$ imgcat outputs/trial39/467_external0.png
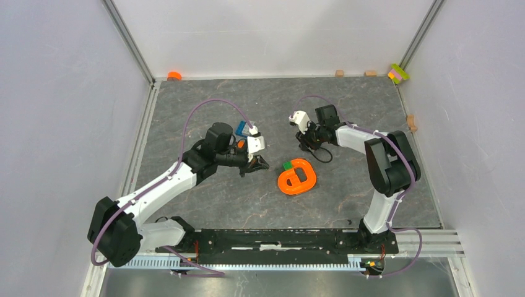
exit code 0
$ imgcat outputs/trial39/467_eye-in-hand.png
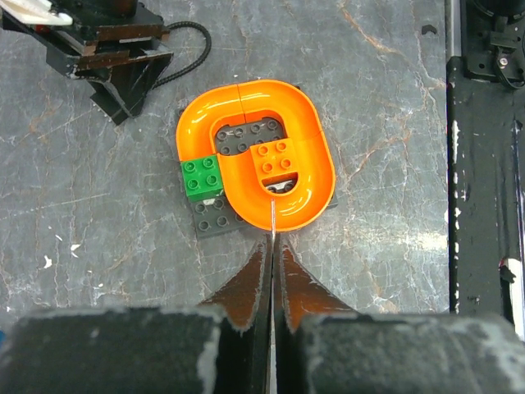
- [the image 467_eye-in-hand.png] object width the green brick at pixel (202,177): 3.3 cm
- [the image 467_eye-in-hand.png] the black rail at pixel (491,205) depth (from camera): 32.9 cm
